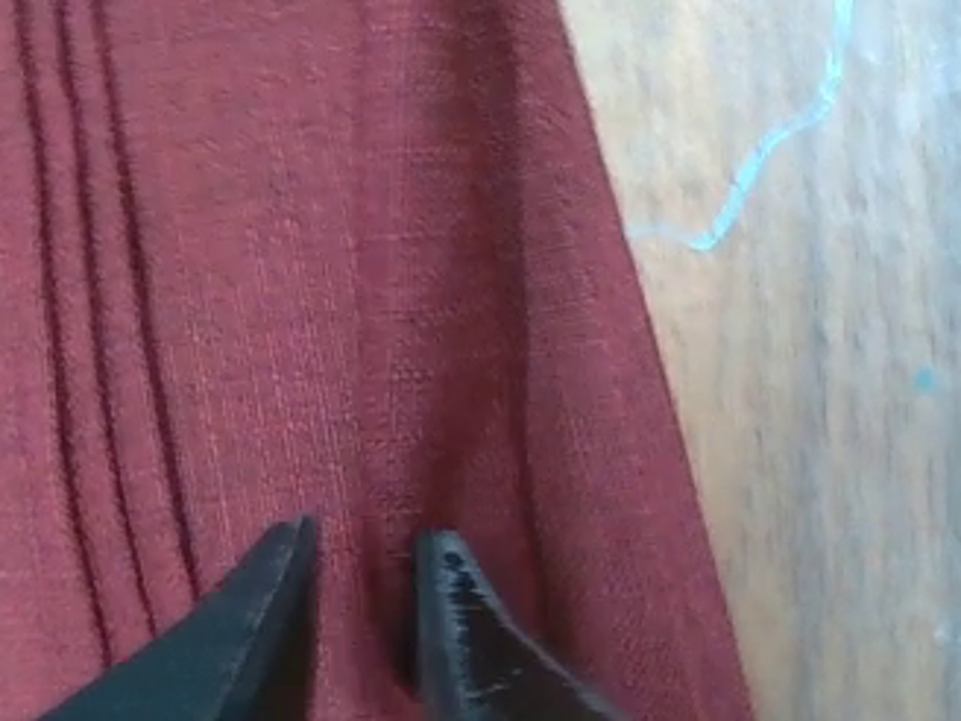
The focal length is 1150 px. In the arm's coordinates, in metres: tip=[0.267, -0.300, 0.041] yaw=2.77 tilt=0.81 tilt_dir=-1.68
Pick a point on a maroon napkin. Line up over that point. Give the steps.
Maroon napkin: pixel (101, 180)
Going straight down, the gripper lands at: (397, 533)
Gap right in the image ≈ -0.050 m
Gap up in the image ≈ 0.051 m
Image right, in the arm's axes = (cos(yaw), sin(yaw)) = (cos(2.77), sin(2.77)) = (-0.932, 0.363)
Image up, in the arm's axes = (-sin(yaw), cos(yaw)) = (-0.363, -0.932)
Move = gap right × image right + gap up × image up = -0.050 × (-0.932, 0.363) + 0.051 × (-0.363, -0.932) = (0.028, -0.066) m
New position = tip + move = (0.267, -0.300) + (0.028, -0.066) = (0.295, -0.366) m
Length of the move = √(0.028² + (-0.066)²) = 0.072 m
Lined up already (within 0.02 m)? 0.072 ≥ 0.02, so no
